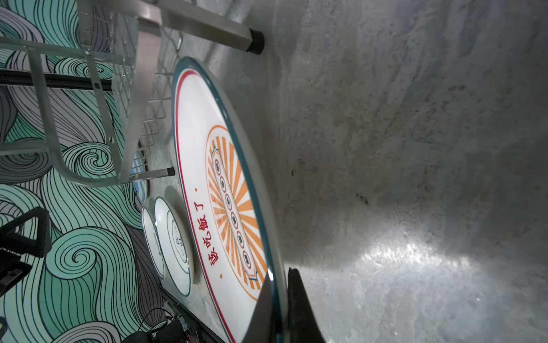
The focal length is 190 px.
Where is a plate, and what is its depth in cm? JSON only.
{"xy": [175, 245], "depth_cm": 44.9}
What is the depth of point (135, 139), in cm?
21.1
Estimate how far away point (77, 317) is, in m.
0.59
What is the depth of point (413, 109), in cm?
9.8
